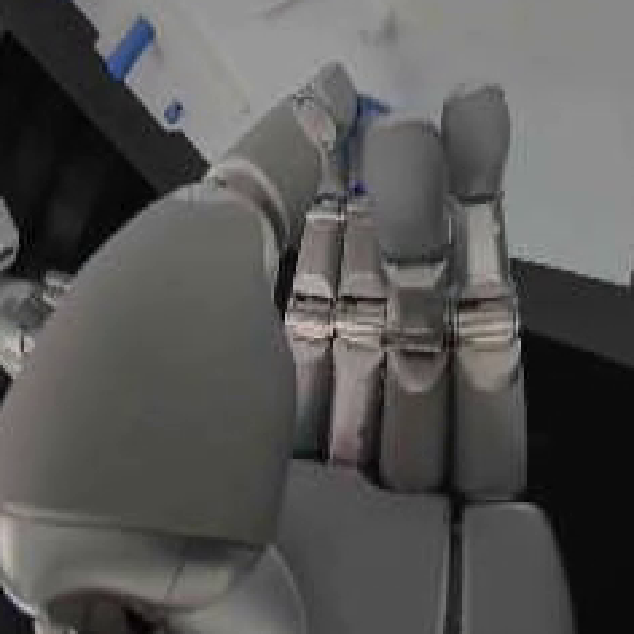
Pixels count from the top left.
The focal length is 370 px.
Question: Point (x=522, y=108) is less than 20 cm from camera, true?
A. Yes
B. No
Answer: A

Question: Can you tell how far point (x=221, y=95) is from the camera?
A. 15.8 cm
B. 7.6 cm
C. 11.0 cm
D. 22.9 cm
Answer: D

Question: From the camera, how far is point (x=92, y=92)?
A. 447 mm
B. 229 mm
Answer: A

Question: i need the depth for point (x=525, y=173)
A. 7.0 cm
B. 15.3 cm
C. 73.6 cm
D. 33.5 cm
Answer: B

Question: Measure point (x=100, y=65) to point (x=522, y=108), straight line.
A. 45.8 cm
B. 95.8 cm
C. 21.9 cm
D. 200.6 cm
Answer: A

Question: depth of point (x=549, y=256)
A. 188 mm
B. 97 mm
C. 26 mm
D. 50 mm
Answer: A

